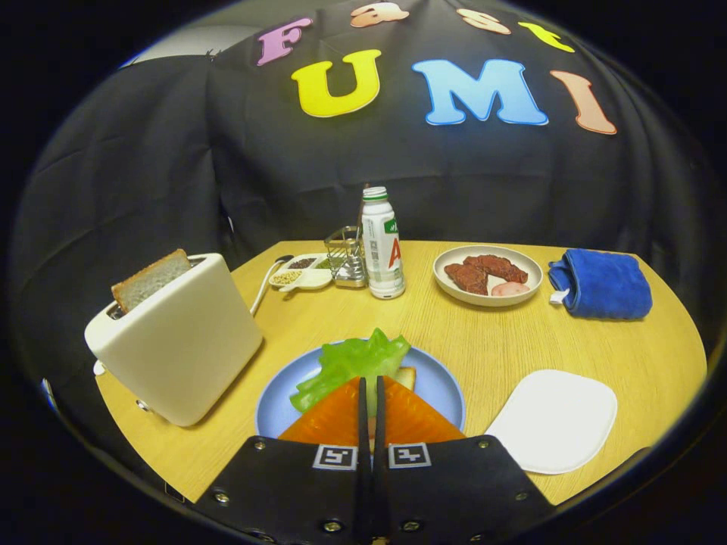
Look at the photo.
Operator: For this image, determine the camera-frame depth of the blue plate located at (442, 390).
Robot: Approximately 8.5in
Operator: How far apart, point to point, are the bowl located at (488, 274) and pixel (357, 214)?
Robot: Approximately 18.8in
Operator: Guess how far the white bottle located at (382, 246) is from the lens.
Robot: Approximately 15.3in
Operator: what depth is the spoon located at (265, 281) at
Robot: Approximately 20.2in
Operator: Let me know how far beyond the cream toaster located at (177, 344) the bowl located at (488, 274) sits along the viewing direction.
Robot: Approximately 9.5in
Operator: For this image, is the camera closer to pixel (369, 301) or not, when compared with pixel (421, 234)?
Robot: Yep
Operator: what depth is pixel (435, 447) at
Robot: Approximately 2.4in
